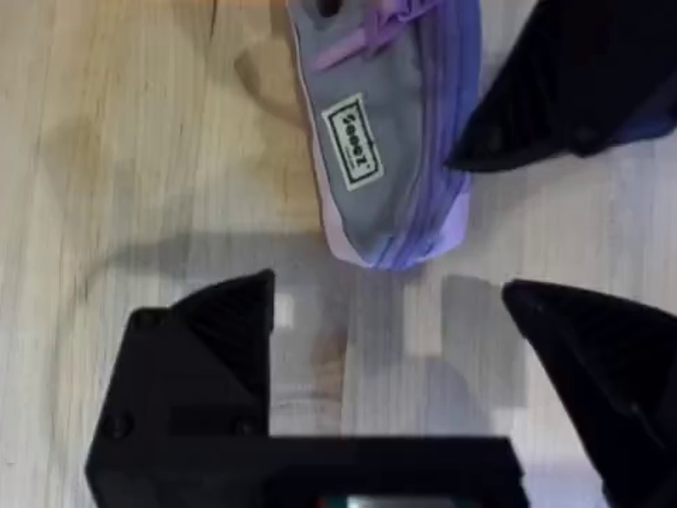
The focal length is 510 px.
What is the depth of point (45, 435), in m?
0.281
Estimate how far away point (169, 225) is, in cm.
28.8
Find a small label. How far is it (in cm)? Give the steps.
Position in the image: (346, 115)
Edges: (341, 102), (367, 183)
Size in the image = sqrt((367 - 341)^2 + (183 - 102)^2) = 85 px
True size: about 3.9 cm
Depth = focal length * true size / size in the image = 510 * 3.9 / 85 = 23.4 cm
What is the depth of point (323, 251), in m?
0.285
